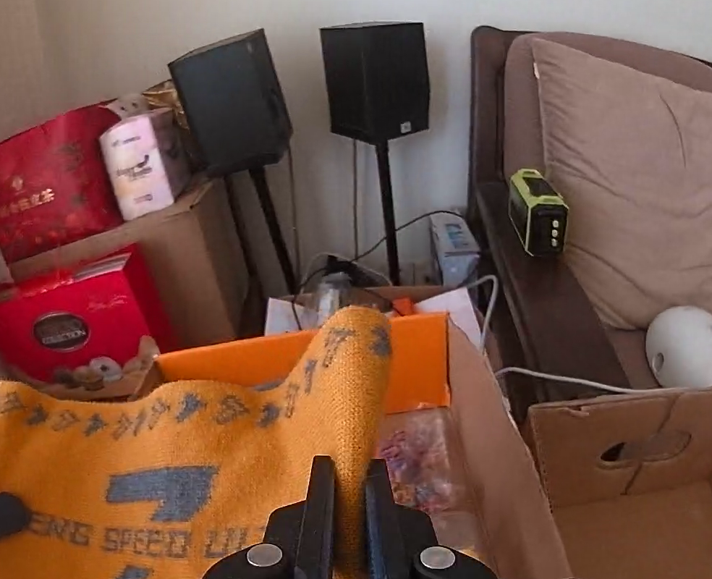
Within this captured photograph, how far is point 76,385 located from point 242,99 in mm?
563

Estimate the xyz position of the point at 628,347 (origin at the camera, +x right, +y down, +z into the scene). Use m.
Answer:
(0.468, 0.084, 0.658)

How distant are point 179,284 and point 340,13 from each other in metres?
0.645

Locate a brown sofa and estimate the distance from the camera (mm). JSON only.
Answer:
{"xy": [647, 177], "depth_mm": 661}

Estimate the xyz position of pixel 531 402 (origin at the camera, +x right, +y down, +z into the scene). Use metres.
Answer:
(0.190, 0.117, 0.442)

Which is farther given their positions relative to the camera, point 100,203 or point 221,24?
point 221,24

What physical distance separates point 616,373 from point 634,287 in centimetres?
34.3

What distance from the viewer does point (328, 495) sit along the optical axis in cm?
9.5

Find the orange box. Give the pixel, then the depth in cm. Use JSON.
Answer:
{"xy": [226, 357], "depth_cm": 33.1}

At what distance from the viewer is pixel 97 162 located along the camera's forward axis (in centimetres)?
60.9

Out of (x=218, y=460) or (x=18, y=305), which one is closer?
(x=218, y=460)

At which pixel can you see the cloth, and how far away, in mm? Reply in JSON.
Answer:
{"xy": [154, 444], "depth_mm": 164}

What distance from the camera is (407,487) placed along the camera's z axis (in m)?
0.289

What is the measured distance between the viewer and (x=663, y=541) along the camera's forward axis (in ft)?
0.956

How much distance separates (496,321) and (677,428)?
15.78 inches

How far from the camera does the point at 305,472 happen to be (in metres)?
0.131

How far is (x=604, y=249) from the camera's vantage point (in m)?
0.669

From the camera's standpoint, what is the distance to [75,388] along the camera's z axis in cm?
66.9

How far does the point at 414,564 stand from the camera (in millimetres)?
71

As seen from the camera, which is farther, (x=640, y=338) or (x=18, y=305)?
(x=640, y=338)
